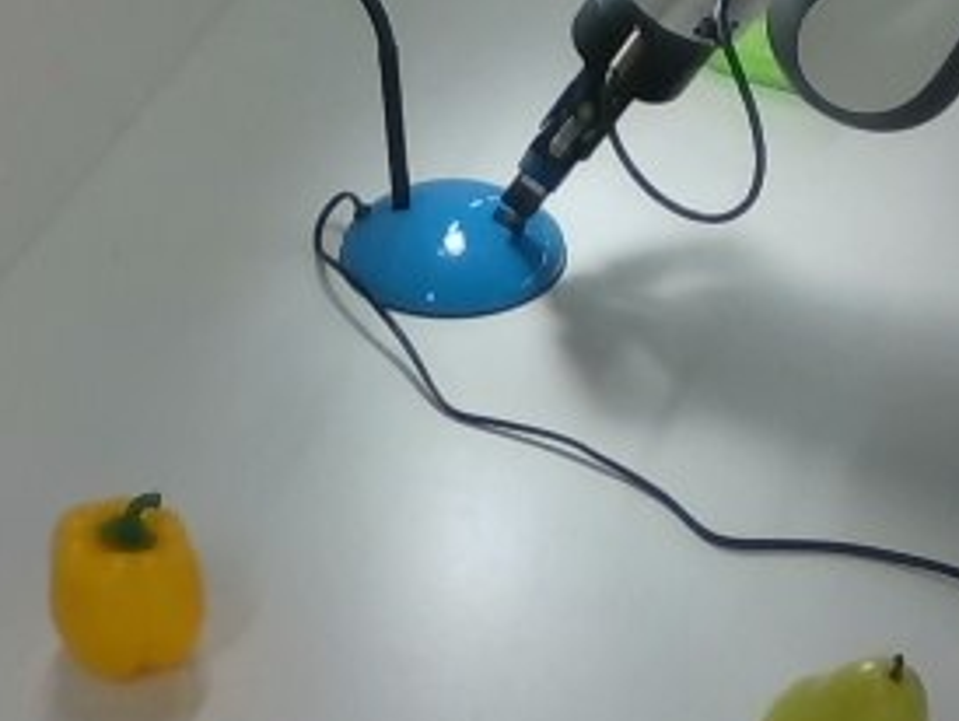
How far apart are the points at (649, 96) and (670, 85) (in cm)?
1.3
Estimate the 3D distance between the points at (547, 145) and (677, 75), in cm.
7.9
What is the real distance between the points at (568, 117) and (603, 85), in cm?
2.9
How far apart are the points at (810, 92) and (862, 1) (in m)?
0.06
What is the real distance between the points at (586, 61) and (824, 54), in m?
0.19
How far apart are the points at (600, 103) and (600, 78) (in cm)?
1.5
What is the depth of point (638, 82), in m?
1.16
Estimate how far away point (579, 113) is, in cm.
117.7
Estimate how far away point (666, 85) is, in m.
1.16
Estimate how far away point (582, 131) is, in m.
1.18
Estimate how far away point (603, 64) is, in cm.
115.6
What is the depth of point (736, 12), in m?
1.11
